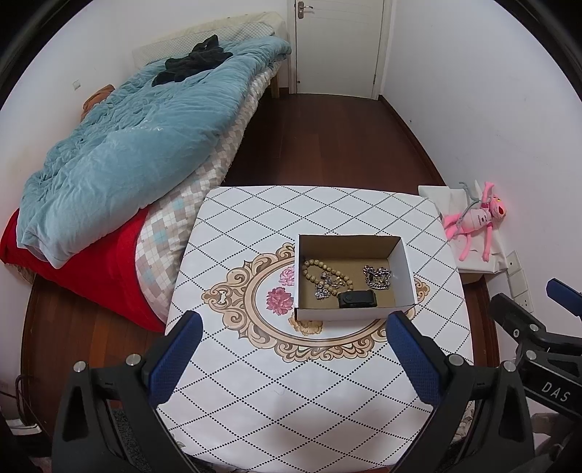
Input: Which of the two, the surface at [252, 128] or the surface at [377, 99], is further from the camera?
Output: The surface at [377, 99]
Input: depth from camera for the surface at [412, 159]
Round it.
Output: Around 4 feet
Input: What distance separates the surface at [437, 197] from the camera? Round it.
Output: Around 3 feet
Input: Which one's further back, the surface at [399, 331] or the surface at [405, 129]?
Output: The surface at [405, 129]
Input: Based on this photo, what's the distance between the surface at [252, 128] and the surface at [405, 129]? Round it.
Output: Around 4 feet
